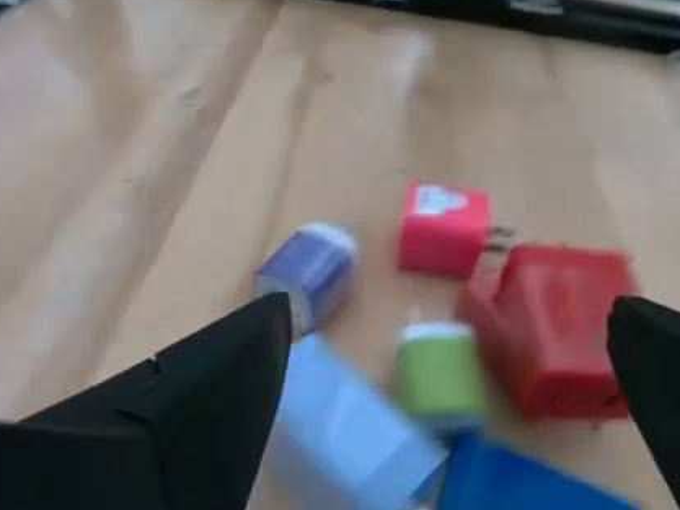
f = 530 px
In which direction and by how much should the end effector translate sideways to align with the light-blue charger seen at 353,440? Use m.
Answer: Probably 0.022 m to the left.
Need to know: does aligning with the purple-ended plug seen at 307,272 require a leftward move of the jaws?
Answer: Yes.
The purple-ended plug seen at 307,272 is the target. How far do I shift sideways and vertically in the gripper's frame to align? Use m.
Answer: It's 0.045 m to the left and 0.035 m down in the gripper's frame.
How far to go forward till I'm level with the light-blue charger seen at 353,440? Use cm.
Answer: Approximately 1.8 cm.
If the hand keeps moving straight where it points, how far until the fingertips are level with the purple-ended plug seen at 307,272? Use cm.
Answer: Around 9.0 cm forward.
